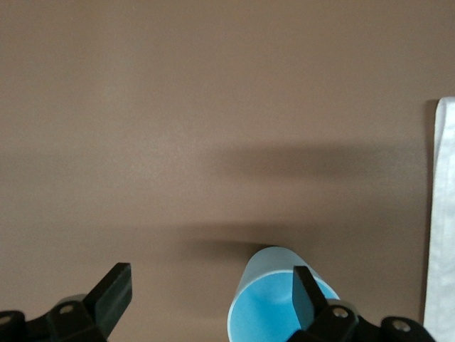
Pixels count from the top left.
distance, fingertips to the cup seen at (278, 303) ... 12.1cm
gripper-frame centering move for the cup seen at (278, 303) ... right 5.5cm and down 6.5cm
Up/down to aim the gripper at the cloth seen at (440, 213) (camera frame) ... up
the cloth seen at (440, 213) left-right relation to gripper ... right
